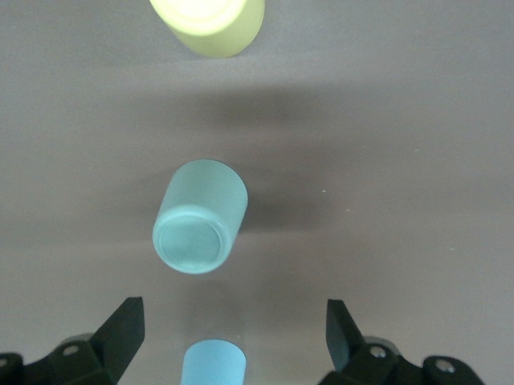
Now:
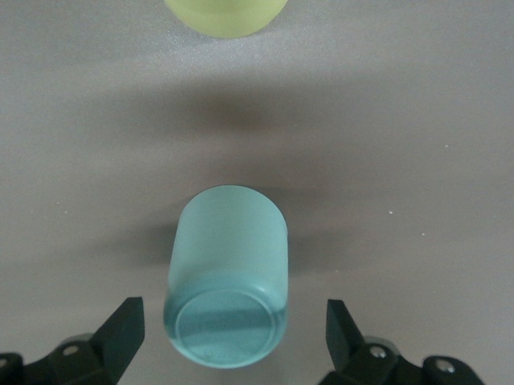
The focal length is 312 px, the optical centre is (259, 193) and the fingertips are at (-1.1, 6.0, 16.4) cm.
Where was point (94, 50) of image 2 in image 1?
[122, 56]
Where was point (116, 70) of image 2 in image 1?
[135, 72]
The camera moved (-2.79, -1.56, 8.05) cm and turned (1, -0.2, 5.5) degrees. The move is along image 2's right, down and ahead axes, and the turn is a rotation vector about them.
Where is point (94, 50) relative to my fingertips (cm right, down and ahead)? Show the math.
Match in image 1: (122, 56)
Lens distortion: small
With the camera's turn undone = (122, 56) rotated by (-1, 0.2, -5.5) degrees = (112, 76)
Disparity in y = 76 - 50 = 26 px
Pixels from centre = 76 - 193 = -117 px
Depth = (focal length * move down - pixels from centre * move ahead) / disparity = (312 * (-1.56) - (-117) * 8.05) / 26 = (-486.72 - (-941.85)) / 26 = 455.13 / 26 = 17.5 cm
Right of the camera ~ -9.4 cm
Down from the camera ~ -8.2 cm
Offset = (right, down, depth) - fingertips = (-9.4, -8.2, 17.5) - (-1.1, 6.0, 16.4) = (-8.3, -14.2, 1.1) cm
If I closed now, would that point be between the fingertips? no
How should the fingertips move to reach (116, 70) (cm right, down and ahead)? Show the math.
Match in image 1: (135, 72)
Lens distortion: small, but the shift is too small to rely on once the turn is undone
Depth by eye ~ 17.4 cm
Right of the camera = (x - centre x) * depth / focal length = (116 - 259) * 17.4 / 312 = -8.0 cm
Down from the camera = (y - centre y) * depth / focal length = (70 - 193) * 17.4 / 312 = -6.9 cm
Offset = (right, down, depth) - fingertips = (-8.0, -6.9, 17.4) - (-1.1, 6.0, 16.4) = (-6.9, -12.9, 1.0) cm
If I closed now, would that point be between the fingertips? no
